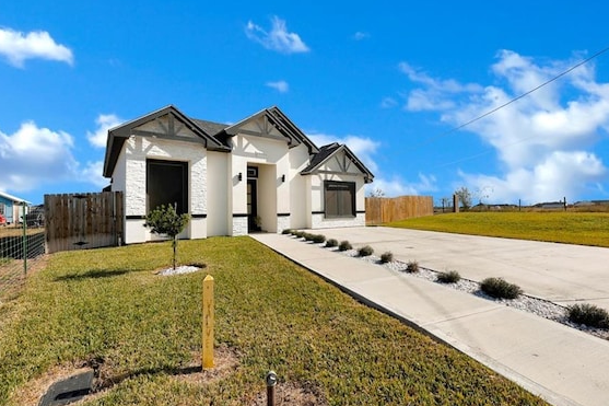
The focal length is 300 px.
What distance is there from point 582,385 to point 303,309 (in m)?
3.16

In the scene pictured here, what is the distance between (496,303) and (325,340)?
9.71 feet

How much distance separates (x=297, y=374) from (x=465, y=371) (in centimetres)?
160

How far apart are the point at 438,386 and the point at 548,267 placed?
6.19 meters

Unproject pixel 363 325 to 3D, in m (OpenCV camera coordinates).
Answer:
(0.78, 1.61, 3.96)

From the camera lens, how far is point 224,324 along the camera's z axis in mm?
4114

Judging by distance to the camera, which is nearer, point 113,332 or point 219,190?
point 113,332

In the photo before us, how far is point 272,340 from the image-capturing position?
3.62 meters

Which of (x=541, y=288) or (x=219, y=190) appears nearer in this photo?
(x=541, y=288)

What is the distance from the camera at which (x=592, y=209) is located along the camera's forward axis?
21.0 m

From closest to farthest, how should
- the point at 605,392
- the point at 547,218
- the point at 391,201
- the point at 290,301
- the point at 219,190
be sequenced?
the point at 605,392, the point at 290,301, the point at 219,190, the point at 547,218, the point at 391,201

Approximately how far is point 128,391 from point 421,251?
8511 mm

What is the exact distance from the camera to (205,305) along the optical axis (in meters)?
2.96

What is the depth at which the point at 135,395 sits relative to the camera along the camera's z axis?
8.88 feet

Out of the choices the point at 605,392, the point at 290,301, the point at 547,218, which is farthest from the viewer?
the point at 547,218

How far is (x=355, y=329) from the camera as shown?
3832 mm

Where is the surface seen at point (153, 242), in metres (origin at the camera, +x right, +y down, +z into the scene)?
(-6.00, 1.56, 12.07)

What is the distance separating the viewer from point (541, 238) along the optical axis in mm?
11826

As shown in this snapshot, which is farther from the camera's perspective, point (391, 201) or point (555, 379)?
point (391, 201)

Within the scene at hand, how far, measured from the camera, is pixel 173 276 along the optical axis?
665cm

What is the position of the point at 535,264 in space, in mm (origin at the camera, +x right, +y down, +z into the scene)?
(5691, 1507, 7250)

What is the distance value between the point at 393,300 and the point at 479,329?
1323mm

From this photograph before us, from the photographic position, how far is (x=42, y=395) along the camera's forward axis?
2833 millimetres
